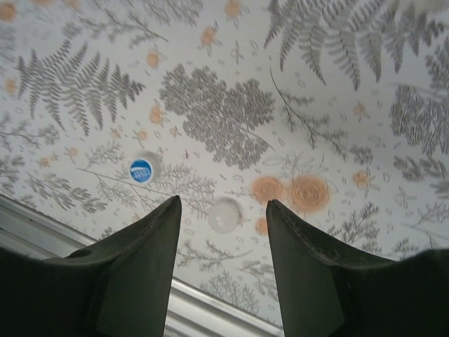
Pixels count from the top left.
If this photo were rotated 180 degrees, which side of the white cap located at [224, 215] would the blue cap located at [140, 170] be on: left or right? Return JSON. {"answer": "right"}
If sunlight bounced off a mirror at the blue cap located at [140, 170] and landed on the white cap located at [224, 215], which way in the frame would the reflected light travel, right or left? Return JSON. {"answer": "right"}
